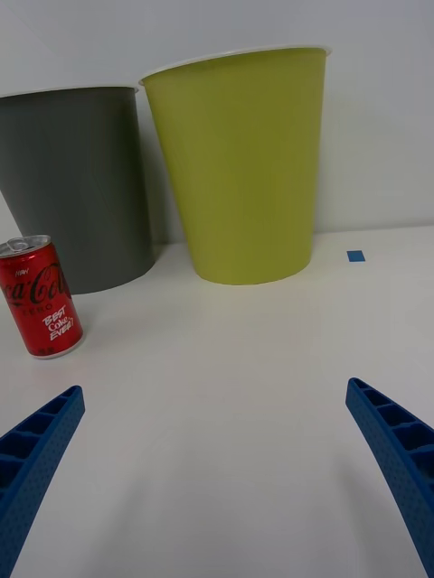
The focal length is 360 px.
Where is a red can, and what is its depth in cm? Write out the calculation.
Position in the image: (41, 296)
Edge pixels: (17, 238), (57, 354)
Span in the image = sqrt((57 - 17)**2 + (354 - 238)**2) = 123 px
True span ~ 10.9 cm
Depth = focal length * true span / span in the image = 360 * 10.9 / 123 = 31.9 cm
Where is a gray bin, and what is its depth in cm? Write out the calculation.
Position in the image: (82, 181)
Edge pixels: (61, 90), (86, 293)
Span in the image = sqrt((86 - 61)**2 + (293 - 90)**2) = 205 px
True span ~ 22.8 cm
Depth = focal length * true span / span in the image = 360 * 22.8 / 205 = 40.0 cm
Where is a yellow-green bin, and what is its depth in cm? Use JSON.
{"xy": [245, 163], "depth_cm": 34.7}
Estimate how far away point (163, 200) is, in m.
0.566
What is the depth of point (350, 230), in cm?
54.6
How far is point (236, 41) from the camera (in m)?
0.446
